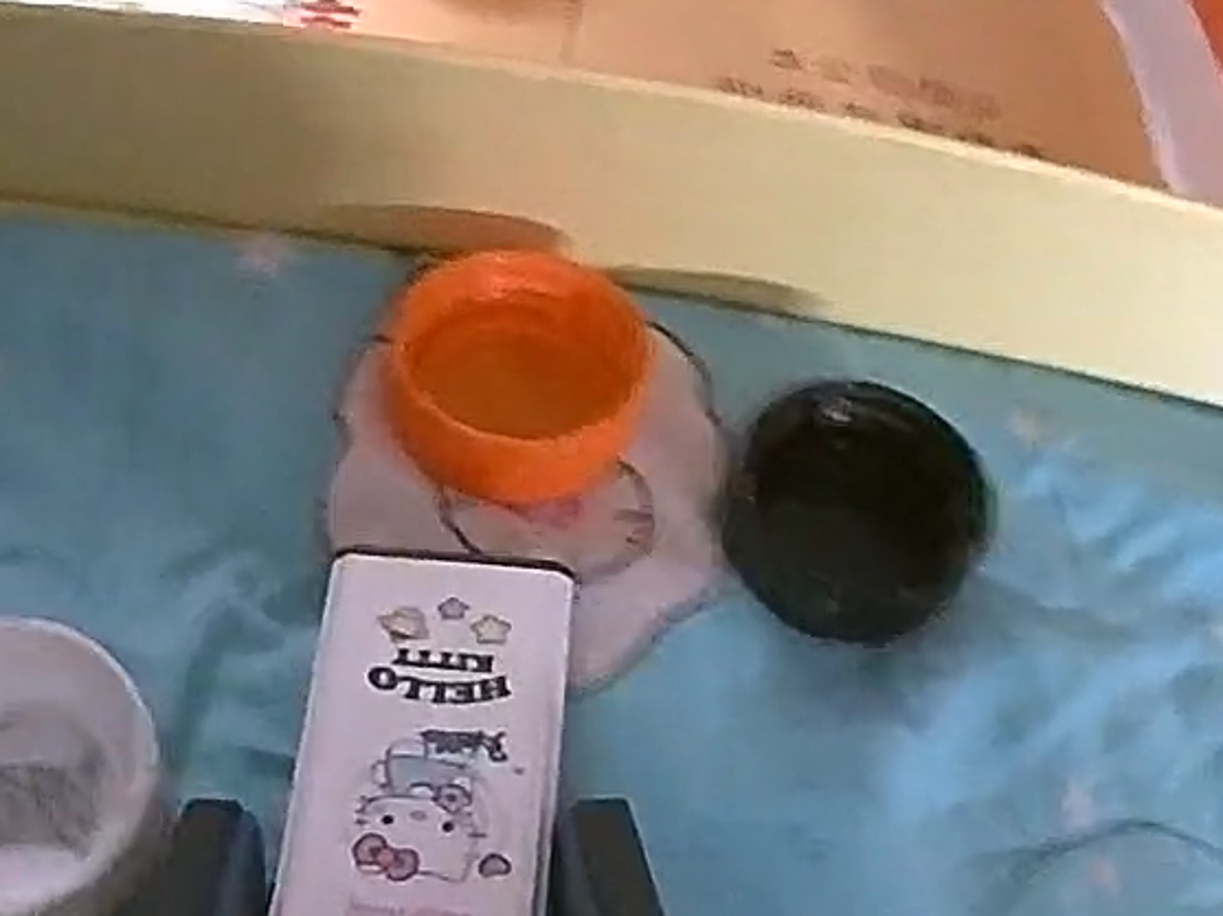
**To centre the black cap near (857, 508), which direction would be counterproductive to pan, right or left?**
left

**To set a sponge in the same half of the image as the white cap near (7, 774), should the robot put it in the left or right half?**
left

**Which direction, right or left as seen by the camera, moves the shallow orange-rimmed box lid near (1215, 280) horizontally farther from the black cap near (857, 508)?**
right

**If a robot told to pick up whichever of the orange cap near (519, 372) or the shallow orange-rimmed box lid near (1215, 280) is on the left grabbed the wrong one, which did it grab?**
the shallow orange-rimmed box lid

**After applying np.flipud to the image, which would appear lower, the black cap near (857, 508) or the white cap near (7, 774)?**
the black cap

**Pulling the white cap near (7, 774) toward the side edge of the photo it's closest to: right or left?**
left

